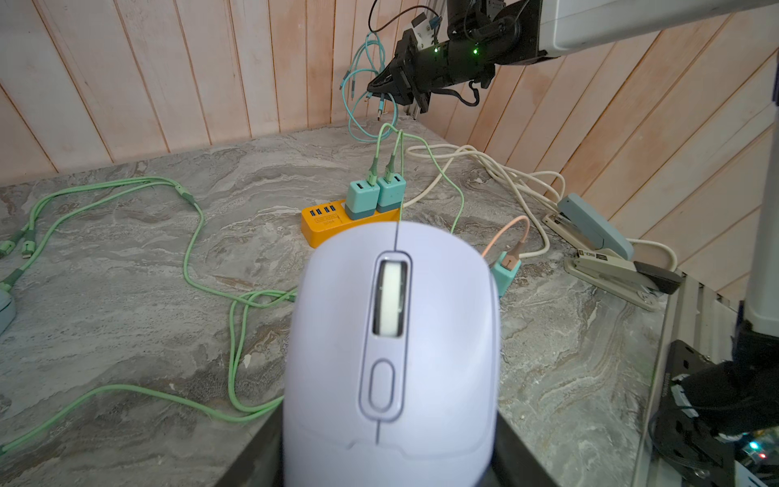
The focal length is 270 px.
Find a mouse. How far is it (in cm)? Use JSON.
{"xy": [393, 371], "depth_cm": 5.9}
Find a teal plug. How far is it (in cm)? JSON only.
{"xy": [363, 193], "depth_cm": 35.6}
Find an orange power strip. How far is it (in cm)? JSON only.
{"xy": [326, 220], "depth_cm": 37.4}
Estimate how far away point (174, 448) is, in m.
0.22
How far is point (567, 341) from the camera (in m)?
0.36
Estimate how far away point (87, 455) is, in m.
0.20
